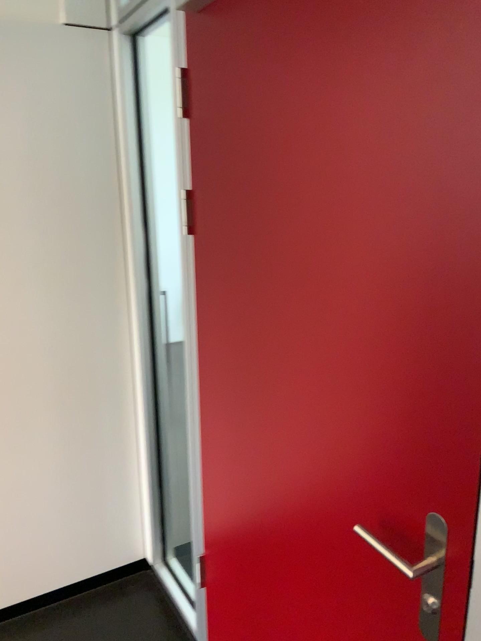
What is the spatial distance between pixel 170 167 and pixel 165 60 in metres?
0.34

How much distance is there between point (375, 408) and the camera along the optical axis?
0.91 metres

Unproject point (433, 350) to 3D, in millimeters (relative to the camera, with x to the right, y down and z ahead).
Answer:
(283, 54, 780)

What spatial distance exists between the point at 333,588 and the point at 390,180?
815 millimetres

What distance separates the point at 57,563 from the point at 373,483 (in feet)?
5.47

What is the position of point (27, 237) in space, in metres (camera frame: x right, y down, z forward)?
(-0.72, -0.26, 1.82)

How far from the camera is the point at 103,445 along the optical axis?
2.12 meters

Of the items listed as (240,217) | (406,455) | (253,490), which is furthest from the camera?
(253,490)

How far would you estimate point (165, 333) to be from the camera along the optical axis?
204cm

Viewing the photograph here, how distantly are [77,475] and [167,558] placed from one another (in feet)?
1.75

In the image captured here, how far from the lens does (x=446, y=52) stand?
703 millimetres

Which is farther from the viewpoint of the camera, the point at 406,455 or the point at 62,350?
the point at 62,350

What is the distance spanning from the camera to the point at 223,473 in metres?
1.54

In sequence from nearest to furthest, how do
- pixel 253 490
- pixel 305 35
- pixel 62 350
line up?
pixel 305 35
pixel 253 490
pixel 62 350

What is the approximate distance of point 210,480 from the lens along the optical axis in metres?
1.62

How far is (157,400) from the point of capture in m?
2.11

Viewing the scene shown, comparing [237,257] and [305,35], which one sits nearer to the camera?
[305,35]

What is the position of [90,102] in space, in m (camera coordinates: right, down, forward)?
(-0.51, -0.73, 1.84)

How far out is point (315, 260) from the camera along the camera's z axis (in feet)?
3.26

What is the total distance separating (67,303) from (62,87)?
733 mm

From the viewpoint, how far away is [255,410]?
1308mm

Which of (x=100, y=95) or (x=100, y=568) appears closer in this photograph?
(x=100, y=95)

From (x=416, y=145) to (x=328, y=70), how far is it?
253 millimetres
